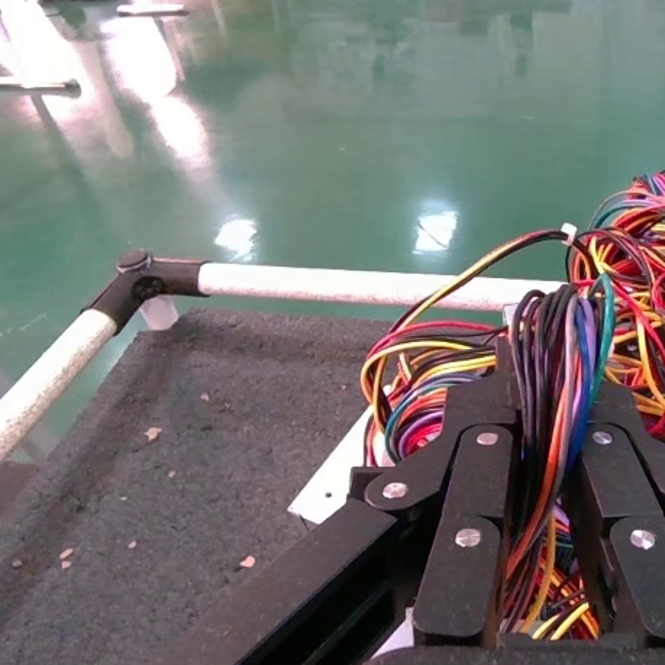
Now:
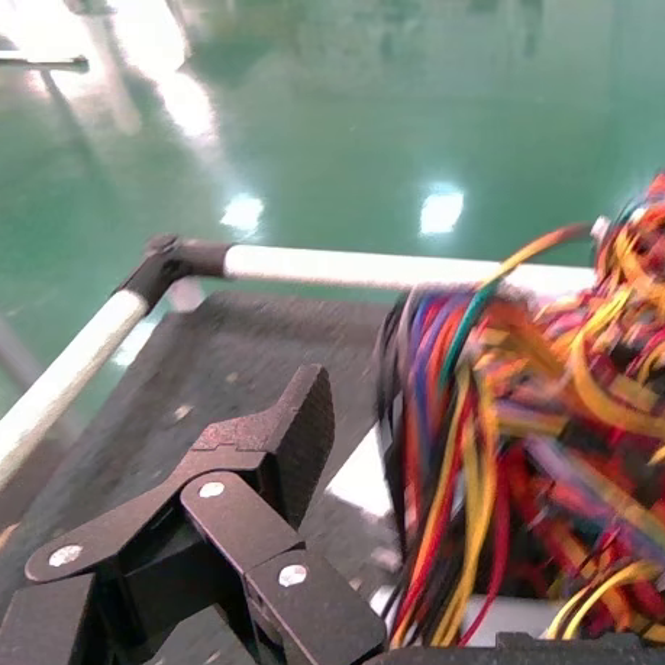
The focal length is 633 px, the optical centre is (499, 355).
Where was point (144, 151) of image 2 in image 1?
[135, 173]
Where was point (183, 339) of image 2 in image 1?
[156, 359]
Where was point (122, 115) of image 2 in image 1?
[114, 138]
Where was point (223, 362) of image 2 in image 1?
[197, 382]
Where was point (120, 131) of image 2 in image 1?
[112, 153]
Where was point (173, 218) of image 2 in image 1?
[163, 239]
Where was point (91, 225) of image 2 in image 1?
[81, 247]
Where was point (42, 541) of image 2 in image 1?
[0, 571]
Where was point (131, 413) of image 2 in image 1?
[99, 435]
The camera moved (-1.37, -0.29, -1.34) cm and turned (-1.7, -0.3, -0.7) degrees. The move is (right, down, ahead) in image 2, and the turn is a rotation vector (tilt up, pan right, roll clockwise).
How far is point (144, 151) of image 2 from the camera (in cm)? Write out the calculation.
Match in image 1: (135, 173)
Lens distortion: small
With the camera's turn undone = (135, 173) rotated by (1.7, 0.3, 0.7) degrees = (138, 149)
Shift in x = 138 - 144 = -6 px, too small to triangulate
Depth by eye ≈ 231.4 cm
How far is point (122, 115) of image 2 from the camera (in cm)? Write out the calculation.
Match in image 1: (114, 138)
Lens distortion: small
With the camera's turn undone = (114, 138) rotated by (1.7, 0.3, 0.7) degrees = (117, 113)
Shift in x = 117 - 122 = -5 px, too small to triangulate
Depth by eye ≈ 250.4 cm
